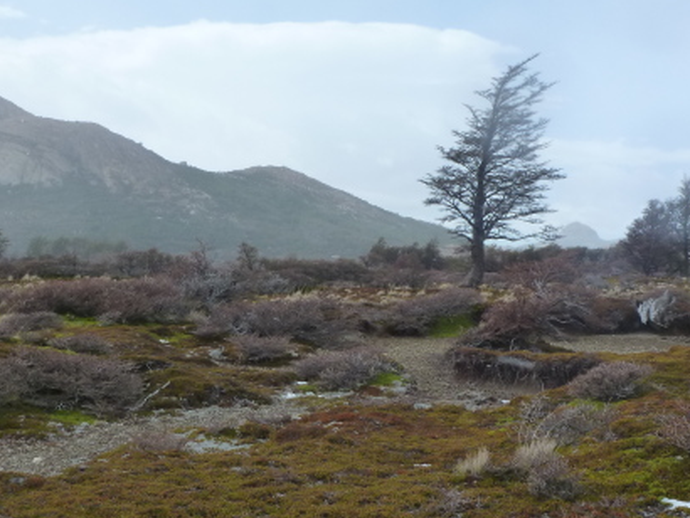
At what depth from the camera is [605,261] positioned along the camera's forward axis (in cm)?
5042

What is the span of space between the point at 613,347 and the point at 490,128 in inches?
566

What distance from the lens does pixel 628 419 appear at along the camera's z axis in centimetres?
816

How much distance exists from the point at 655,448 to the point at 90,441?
322 inches

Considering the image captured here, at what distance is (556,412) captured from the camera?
920 centimetres

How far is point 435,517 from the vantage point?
5986 mm

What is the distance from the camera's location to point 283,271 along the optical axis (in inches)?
1475

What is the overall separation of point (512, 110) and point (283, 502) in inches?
1055

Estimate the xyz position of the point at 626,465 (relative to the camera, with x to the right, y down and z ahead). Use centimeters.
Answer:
(328, 240, 671)

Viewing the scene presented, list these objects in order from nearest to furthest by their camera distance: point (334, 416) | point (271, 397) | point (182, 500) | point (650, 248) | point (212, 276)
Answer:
point (182, 500) < point (334, 416) < point (271, 397) < point (212, 276) < point (650, 248)

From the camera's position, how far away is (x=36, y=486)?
745 centimetres

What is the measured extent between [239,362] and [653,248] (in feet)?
133

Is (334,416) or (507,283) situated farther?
(507,283)

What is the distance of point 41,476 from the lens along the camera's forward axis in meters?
7.73

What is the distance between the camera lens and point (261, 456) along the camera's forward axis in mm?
8410

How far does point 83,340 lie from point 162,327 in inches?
192

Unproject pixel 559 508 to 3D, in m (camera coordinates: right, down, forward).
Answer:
(2.16, 2.51, 5.87)

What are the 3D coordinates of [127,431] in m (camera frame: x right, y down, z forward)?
(-3.54, 2.84, 10.43)

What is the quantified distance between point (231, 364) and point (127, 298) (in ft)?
19.4

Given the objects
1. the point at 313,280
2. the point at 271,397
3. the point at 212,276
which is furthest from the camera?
the point at 313,280

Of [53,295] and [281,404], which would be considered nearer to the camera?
[281,404]

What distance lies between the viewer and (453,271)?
4195 cm

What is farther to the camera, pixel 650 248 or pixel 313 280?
pixel 650 248
